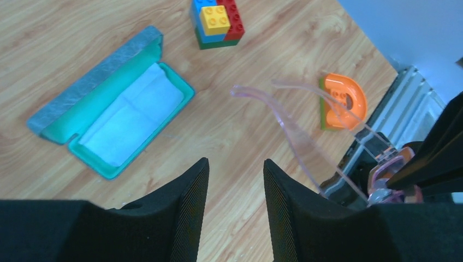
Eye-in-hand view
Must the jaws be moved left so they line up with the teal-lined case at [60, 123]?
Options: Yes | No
Yes
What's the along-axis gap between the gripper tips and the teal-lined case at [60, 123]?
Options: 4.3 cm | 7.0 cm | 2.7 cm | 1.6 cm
7.0 cm
